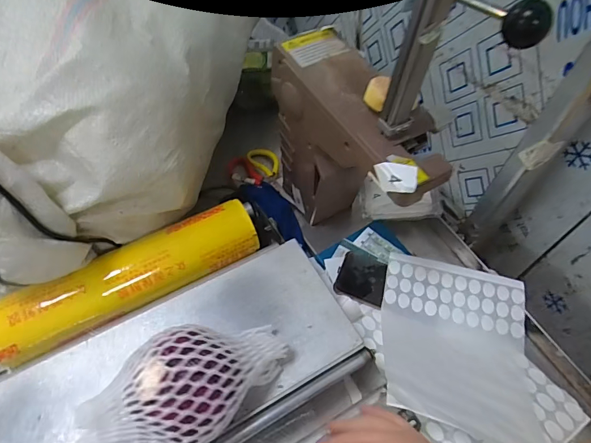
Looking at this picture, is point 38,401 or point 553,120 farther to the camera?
point 553,120

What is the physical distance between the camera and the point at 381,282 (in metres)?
0.605

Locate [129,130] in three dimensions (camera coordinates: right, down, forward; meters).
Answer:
(-0.192, -0.106, 0.441)

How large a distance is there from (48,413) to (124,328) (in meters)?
0.111

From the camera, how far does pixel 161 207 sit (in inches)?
20.66

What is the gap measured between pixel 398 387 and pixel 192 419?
0.761ft

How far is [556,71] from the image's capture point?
17.67 inches

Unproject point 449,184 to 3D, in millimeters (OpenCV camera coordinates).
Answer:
(279, -67, 692)

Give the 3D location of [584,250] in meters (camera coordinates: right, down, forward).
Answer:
(0.503, 0.051, 0.664)

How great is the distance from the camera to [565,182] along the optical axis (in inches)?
25.05

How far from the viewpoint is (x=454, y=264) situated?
676 millimetres

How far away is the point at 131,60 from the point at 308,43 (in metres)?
0.220

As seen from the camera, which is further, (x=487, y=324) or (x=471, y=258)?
(x=471, y=258)

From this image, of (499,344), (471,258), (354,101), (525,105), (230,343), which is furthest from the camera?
(471,258)

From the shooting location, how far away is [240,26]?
66.1cm

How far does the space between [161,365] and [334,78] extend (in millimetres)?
366

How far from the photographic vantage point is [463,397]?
0.467 meters

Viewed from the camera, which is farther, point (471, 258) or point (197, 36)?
point (471, 258)

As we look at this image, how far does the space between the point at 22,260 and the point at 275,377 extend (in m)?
0.310

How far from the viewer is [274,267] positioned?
520 millimetres

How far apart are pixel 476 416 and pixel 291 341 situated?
232mm

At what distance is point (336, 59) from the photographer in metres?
0.479

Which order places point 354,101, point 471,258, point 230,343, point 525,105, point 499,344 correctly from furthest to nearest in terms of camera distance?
point 471,258
point 499,344
point 525,105
point 354,101
point 230,343
